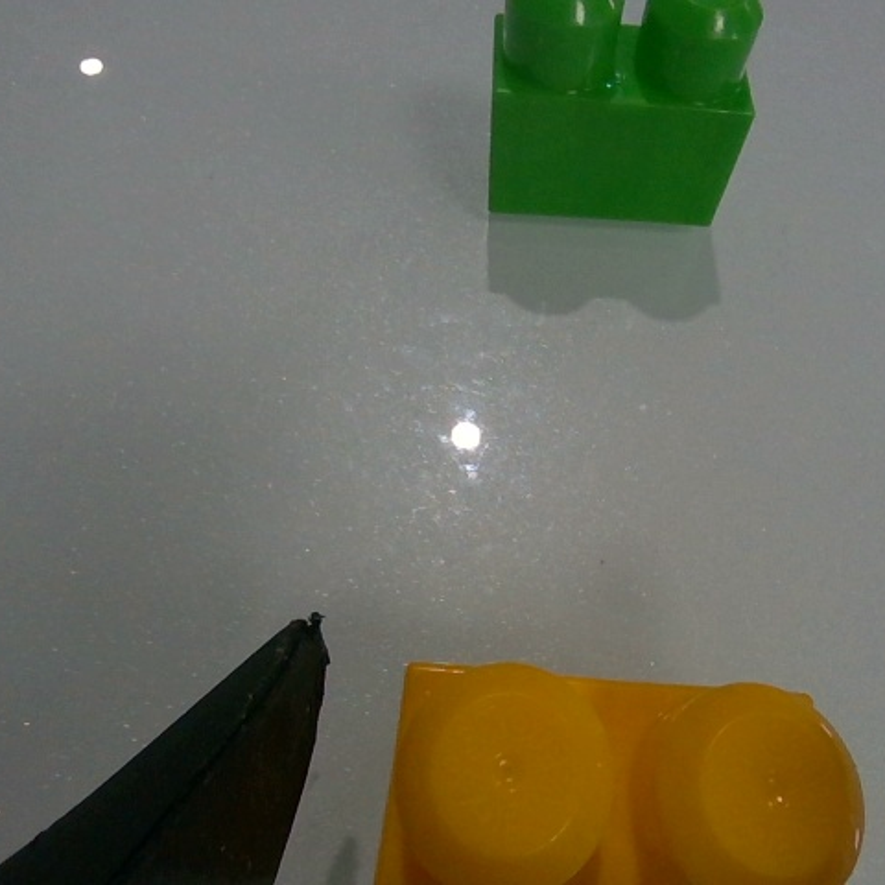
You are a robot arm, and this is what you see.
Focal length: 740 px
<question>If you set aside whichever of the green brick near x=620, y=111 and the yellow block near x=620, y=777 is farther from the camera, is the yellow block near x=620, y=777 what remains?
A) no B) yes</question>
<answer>B) yes</answer>
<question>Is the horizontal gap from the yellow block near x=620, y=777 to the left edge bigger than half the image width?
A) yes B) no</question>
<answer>A) yes</answer>
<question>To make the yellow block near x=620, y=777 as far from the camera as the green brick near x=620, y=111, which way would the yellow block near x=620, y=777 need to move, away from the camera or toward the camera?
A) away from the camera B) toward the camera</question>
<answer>A) away from the camera</answer>
